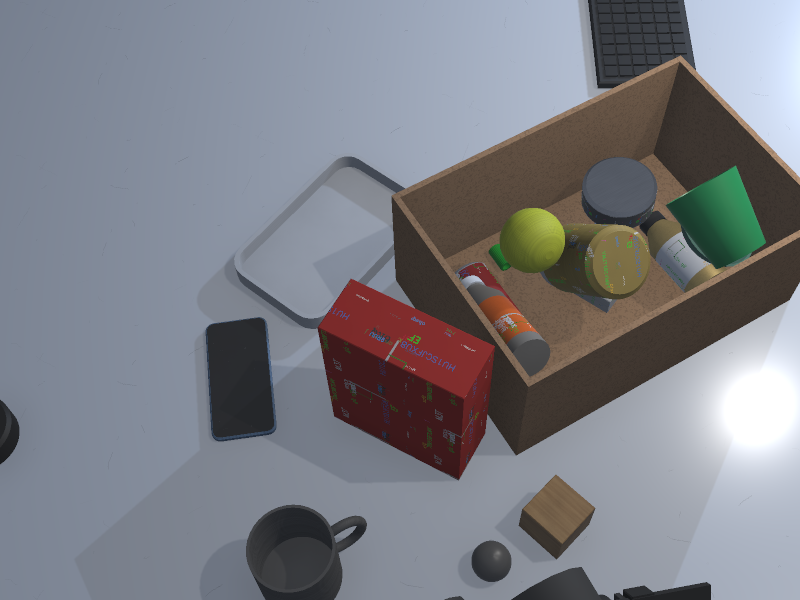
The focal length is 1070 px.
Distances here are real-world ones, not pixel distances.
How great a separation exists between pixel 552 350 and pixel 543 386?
0.191 m

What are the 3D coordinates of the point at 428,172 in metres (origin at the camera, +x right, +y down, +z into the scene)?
(0.036, -0.161, 1.350)

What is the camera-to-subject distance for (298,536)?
3.631 ft

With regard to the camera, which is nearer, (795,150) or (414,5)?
(795,150)

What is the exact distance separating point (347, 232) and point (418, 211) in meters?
0.163

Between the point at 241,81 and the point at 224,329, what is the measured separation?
38.6 cm

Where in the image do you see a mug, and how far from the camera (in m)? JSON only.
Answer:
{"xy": [299, 553], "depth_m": 1.100}

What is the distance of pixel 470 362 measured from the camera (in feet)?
3.223

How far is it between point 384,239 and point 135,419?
0.361m

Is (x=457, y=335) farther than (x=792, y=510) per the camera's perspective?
No

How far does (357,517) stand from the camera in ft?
3.427

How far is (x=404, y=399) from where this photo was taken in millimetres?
1036

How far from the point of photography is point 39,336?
124.2 centimetres

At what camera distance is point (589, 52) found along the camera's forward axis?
4.744ft

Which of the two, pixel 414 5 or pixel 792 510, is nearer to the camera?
pixel 792 510

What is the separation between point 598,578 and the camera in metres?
1.083

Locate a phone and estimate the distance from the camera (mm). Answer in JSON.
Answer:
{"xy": [240, 379], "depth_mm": 1198}

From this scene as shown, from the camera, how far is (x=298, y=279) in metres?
1.270

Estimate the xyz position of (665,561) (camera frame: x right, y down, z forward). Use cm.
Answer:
(27.1, 26.7, 109.0)
